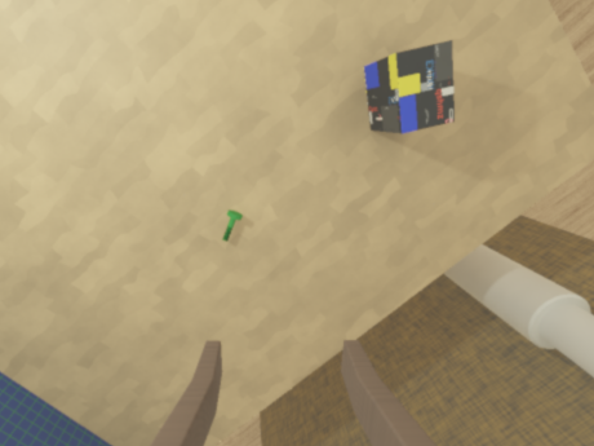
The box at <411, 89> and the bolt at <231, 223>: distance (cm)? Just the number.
23.5
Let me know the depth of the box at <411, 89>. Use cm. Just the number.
32.6
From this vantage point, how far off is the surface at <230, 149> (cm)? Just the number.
39.8
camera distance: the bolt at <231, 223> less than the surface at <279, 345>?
Yes
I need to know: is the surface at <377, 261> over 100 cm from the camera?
No
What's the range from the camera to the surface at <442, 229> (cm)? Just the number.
47.1
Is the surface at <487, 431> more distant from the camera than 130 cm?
No
